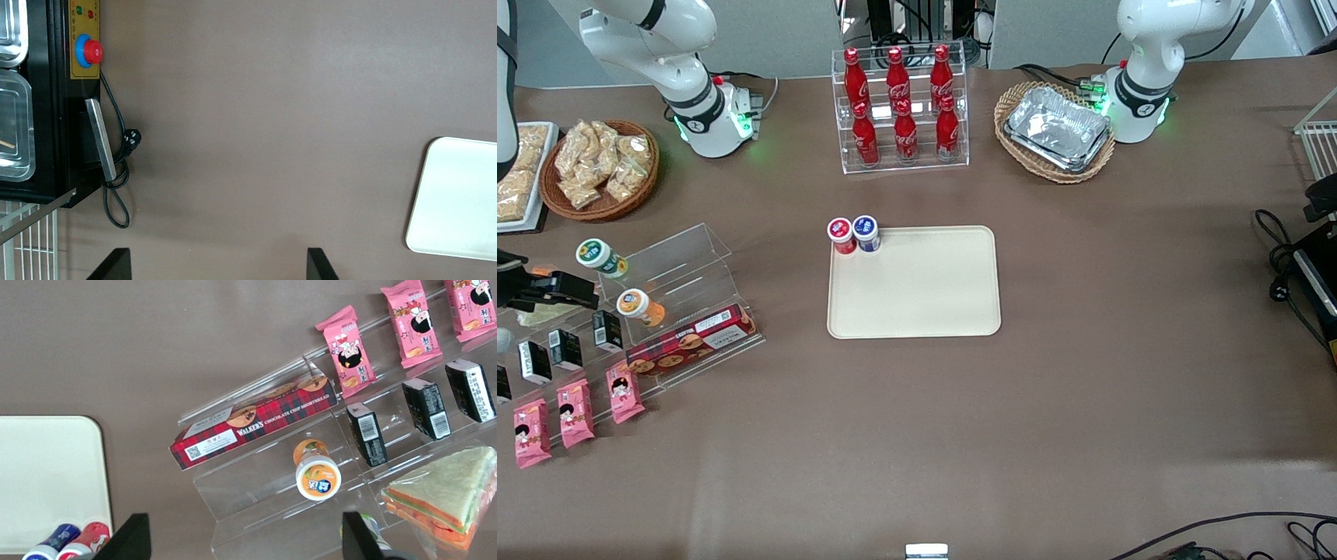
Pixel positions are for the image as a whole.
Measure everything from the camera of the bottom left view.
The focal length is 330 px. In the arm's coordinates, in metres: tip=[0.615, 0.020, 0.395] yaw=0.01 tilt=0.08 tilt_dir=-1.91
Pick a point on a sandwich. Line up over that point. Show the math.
Sandwich: pixel (443, 494)
Spot straight below the gripper: (270, 391)
Gap right in the picture ~ 0.190 m
Gap up in the picture ~ -0.089 m
Picture right, in the arm's axes = (cos(yaw), sin(yaw)) = (cos(0.01), sin(0.01)) = (1.000, 0.010)
Picture up, in the arm's axes = (-sin(yaw), cos(yaw)) = (-0.010, 1.000)
Move = gap right * picture right + gap up * picture up = 0.190 * (1.000, 0.010) + (-0.089) * (-0.010, 1.000) = (0.191, -0.087) m
Goal = tip + move = (0.615, 0.020) + (0.191, -0.087) = (0.806, -0.067) m
Distance to move = sqrt(0.191**2 + (-0.087)**2) = 0.210 m
Lined up to begin with (within 0.02 m)? 0.210 >= 0.02, so no
